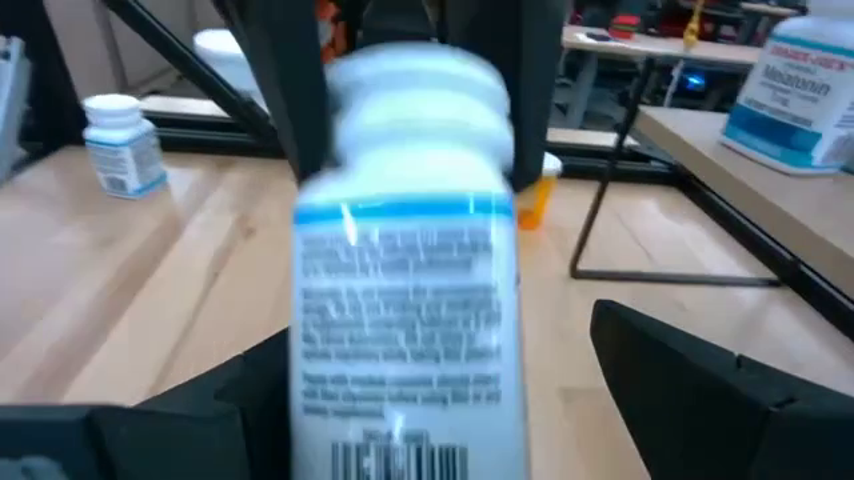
If the white cap at pixel <402, 64> were pushed to the white bottle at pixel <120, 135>, would it move closer to the viewer or farther from the viewer?
Answer:
farther
Which lateral direction in the image, right or left, should the white bottle be shifted to align with the gripper?
Answer:
right
Looking at the picture, would you say the white bottle is left or right of the white cap at pixel <402, 64>?
Answer:
left
Which vertical direction in the image takes the gripper away from the white cap at pixel <402, 64>, down or up?
Answer:
down
